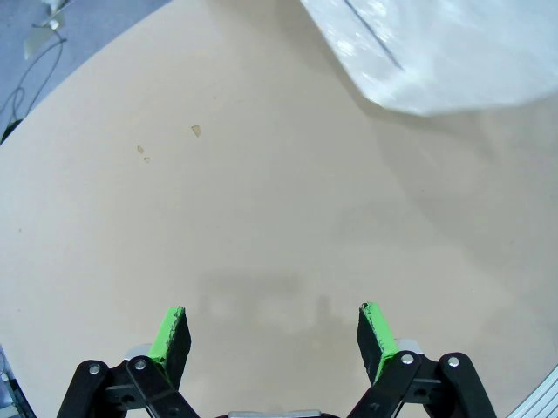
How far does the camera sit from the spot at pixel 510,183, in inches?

Estimated at 9.4in.

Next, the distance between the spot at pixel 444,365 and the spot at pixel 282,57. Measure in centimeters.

Close to 28.2cm.

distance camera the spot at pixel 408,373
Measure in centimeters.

Its depth is about 8.5cm.

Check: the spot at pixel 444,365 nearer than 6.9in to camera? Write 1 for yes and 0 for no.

1

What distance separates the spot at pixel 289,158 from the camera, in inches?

The depth is 10.4in.

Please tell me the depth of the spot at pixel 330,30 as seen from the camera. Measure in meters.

Looks like 0.276m.

